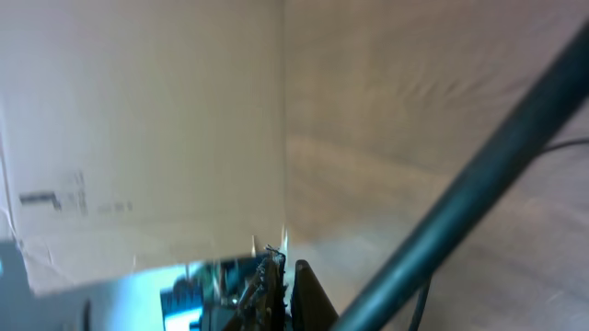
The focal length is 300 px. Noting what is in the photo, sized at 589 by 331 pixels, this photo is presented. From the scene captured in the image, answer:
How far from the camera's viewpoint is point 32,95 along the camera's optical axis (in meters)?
0.642

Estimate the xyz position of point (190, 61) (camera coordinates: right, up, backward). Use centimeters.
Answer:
(-26.0, 26.3, -76.4)

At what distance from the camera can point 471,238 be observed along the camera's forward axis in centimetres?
36.1

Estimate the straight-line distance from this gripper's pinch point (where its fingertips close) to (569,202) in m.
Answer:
0.305

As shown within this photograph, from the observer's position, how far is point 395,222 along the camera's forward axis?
1.582ft

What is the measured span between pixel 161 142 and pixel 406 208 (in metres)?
0.608

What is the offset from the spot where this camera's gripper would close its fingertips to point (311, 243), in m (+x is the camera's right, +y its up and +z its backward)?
(0.050, -0.173, -0.685)

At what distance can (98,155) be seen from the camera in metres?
0.710

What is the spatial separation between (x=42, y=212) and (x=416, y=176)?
2.600 feet

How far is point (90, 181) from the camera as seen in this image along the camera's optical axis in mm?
710

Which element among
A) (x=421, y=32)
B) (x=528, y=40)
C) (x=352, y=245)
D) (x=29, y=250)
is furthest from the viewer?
(x=29, y=250)

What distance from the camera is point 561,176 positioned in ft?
0.892

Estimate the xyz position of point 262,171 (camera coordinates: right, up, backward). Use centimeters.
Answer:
(-8.7, -2.3, -88.6)

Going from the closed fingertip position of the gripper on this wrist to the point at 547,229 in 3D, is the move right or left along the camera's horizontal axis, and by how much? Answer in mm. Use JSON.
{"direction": "right", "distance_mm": 247}

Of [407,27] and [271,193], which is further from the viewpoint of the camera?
[271,193]

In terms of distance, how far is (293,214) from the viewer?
2.911 feet

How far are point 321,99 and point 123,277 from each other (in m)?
0.673

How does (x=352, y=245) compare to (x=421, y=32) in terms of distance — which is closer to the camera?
(x=421, y=32)

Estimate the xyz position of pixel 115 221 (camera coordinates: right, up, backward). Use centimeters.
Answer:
(-44.2, -14.4, -74.3)

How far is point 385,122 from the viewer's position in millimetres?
486

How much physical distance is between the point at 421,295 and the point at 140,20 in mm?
810

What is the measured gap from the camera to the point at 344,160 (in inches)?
23.87

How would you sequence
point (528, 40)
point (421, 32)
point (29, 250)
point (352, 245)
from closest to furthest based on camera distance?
point (528, 40), point (421, 32), point (352, 245), point (29, 250)

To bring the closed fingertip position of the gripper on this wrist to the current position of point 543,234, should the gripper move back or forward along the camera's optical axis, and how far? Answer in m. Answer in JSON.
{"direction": "forward", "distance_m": 0.194}

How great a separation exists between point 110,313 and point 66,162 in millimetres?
3009

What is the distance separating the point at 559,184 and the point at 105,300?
362.7cm

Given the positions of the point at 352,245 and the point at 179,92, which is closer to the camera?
the point at 352,245
